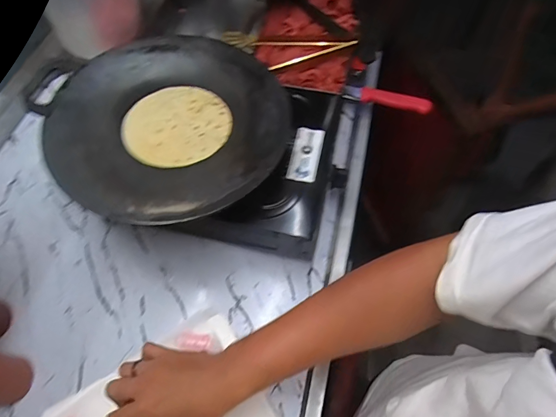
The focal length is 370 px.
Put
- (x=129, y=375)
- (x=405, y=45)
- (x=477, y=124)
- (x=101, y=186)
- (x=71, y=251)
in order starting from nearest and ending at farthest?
(x=129, y=375)
(x=101, y=186)
(x=71, y=251)
(x=405, y=45)
(x=477, y=124)

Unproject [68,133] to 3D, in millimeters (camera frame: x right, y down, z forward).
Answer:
(-274, -99, 483)

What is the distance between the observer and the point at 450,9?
1122mm

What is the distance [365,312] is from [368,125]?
1.338 feet

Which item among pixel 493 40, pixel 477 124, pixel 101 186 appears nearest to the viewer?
pixel 101 186

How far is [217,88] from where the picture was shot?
539 millimetres

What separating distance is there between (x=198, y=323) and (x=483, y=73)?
4.449ft

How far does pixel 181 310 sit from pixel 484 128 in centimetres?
144.4

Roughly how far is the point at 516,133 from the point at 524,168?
0.184 meters

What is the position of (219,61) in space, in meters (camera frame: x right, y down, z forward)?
(-0.087, -0.220, 0.557)

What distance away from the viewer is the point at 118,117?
20.28 inches

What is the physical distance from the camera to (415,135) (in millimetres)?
1506

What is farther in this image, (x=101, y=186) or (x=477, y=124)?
(x=477, y=124)

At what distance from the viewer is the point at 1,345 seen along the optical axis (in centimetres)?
48.9

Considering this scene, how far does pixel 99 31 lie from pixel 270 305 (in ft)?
1.914

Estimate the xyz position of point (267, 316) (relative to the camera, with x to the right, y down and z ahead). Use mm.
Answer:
(-15, 152, 515)

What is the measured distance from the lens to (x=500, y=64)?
1295mm

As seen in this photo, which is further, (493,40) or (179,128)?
(493,40)

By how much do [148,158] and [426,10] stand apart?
106.7 centimetres

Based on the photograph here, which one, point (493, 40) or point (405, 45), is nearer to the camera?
point (493, 40)

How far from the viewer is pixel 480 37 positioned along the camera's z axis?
1229mm

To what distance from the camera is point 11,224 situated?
22.56 inches

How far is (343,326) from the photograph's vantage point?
0.370 metres
